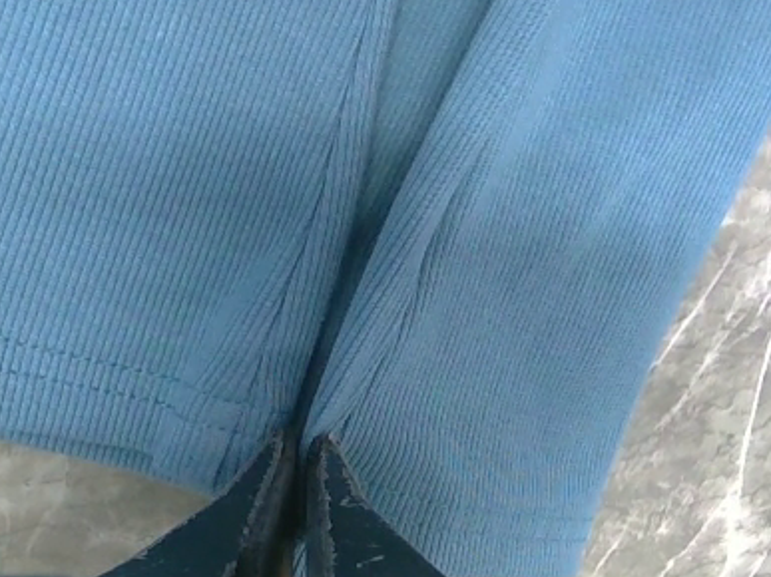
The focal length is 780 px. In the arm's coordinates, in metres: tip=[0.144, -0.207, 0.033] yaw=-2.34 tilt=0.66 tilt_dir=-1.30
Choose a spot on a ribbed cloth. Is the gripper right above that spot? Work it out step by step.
Ribbed cloth: pixel (68, 136)
Going straight down, the gripper lands at: (293, 441)
Error right in the image ≈ -0.036 m
Error up in the image ≈ 0.059 m
Image right, in the arm's axes = (cos(yaw), sin(yaw)) = (cos(-2.34), sin(-2.34)) = (-0.696, -0.718)
Image up, in the arm's axes = (-sin(yaw), cos(yaw)) = (0.718, -0.696)
Move = error right × image right + error up × image up = -0.036 × (-0.696, -0.718) + 0.059 × (0.718, -0.696) = (0.067, -0.015) m
Target = tip + move = (0.144, -0.207) + (0.067, -0.015) = (0.211, -0.222) m
Distance to move = √(0.067² + (-0.015)²) = 0.069 m
Lined up (within 0.02 m)? 0.069 ≥ 0.02, so no
